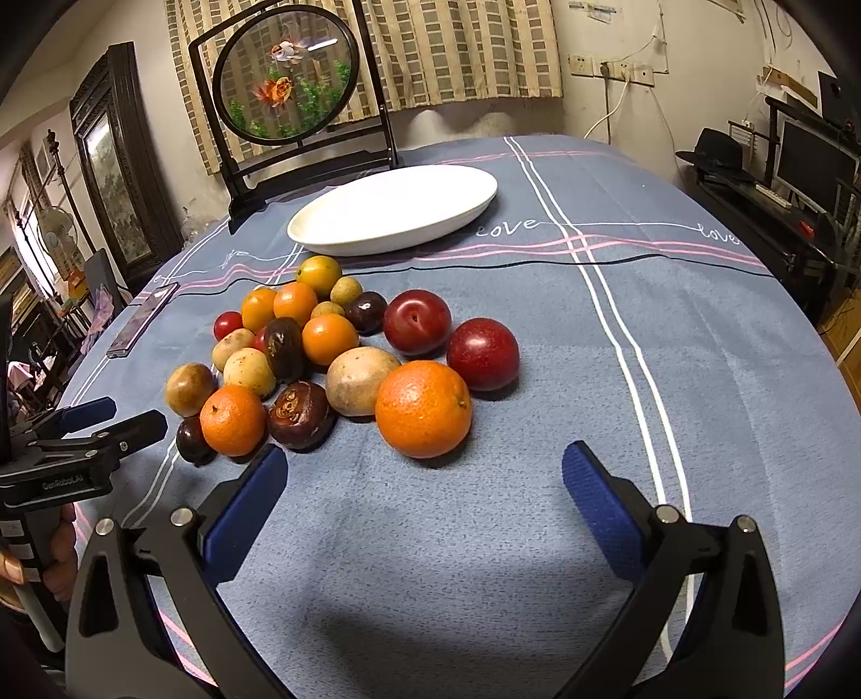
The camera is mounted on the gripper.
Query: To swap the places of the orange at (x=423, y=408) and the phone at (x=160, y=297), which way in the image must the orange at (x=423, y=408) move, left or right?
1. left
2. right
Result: 1
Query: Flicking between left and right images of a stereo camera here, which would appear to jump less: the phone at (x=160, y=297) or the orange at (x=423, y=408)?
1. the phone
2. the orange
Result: 1
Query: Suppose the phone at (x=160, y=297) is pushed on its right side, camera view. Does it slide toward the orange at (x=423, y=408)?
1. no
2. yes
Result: 1
